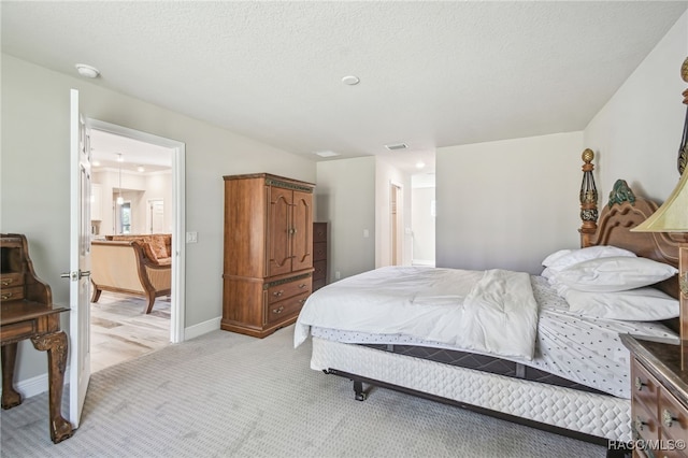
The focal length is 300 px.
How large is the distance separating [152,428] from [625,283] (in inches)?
113

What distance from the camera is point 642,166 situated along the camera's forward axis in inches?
86.7

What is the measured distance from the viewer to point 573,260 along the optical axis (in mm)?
2391

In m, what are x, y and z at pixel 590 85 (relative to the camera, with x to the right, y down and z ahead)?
(2.05, -1.20, 2.51)

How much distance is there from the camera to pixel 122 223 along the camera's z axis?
8.36 metres

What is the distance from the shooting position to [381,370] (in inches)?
82.3

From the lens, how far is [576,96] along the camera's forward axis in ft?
8.93

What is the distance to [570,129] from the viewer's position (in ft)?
12.1

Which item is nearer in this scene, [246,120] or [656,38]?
[656,38]

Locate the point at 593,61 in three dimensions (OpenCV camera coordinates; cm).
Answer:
(178, -119, 214)

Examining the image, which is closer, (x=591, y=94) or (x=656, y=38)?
(x=656, y=38)

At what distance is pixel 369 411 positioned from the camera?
6.74 feet

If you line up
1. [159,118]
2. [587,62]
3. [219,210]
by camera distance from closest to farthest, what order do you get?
[587,62]
[159,118]
[219,210]

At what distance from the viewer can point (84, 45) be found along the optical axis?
78.6 inches

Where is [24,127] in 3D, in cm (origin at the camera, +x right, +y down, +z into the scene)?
(-231, -73, 218)

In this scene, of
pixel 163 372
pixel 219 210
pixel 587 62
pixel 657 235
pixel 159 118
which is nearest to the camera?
pixel 657 235

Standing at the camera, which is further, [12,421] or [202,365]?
[202,365]

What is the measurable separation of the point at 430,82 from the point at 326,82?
85 centimetres

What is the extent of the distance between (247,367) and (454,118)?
3.25 metres

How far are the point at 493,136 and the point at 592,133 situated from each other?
1015 millimetres

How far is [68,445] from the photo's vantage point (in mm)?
1729

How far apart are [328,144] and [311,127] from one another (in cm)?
81

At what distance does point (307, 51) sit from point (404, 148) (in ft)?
9.35
